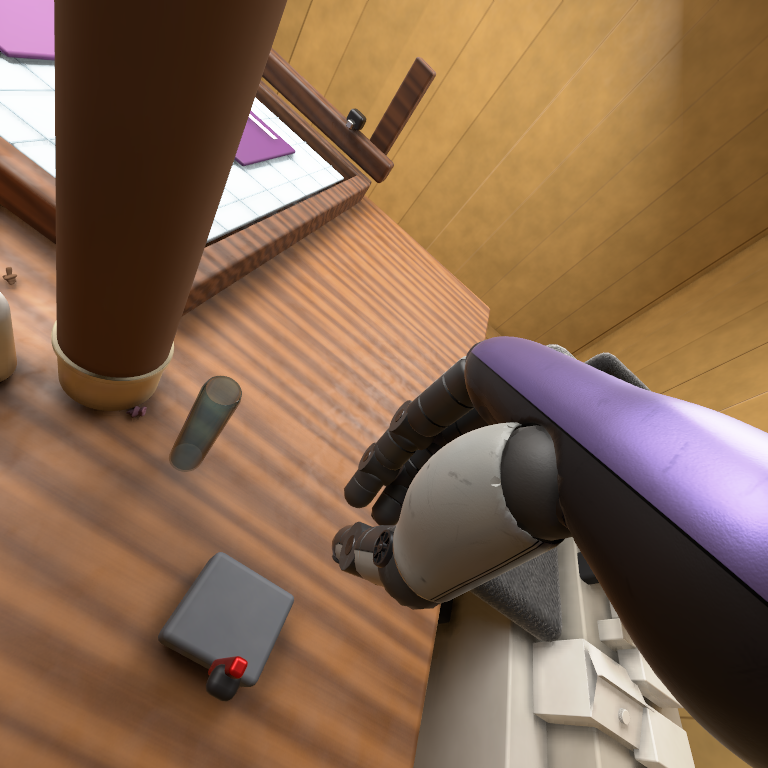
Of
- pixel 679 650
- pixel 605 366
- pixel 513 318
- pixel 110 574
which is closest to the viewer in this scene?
pixel 679 650

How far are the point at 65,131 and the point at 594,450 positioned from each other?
1.234ft

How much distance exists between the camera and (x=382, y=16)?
2.322 m

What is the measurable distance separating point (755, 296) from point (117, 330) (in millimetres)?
3114

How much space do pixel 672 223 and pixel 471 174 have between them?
1428 millimetres

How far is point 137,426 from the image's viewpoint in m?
0.514

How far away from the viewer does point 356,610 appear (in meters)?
0.554

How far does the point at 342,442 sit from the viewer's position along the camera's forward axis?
0.708 metres

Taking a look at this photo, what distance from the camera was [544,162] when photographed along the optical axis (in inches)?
99.41

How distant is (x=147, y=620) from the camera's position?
0.414 m

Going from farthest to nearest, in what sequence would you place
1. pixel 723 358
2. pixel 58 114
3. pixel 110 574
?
pixel 723 358 → pixel 110 574 → pixel 58 114

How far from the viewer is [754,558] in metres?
0.066

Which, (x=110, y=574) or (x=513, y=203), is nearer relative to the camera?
(x=110, y=574)

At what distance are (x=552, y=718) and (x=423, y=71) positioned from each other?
1.919 m

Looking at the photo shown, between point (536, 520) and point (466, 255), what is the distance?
10.528ft

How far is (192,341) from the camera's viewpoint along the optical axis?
25.05 inches

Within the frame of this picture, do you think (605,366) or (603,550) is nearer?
(603,550)

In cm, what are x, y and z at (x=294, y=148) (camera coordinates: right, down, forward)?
(-28.4, -74.8, 115.8)

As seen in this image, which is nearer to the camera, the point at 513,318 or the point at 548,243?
the point at 548,243

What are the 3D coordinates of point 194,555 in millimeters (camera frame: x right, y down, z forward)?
(-246, 222, 472)

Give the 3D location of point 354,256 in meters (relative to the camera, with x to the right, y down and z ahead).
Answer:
(-0.090, -0.389, 1.112)

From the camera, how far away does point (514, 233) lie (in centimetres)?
284.7

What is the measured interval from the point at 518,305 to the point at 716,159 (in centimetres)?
146.1
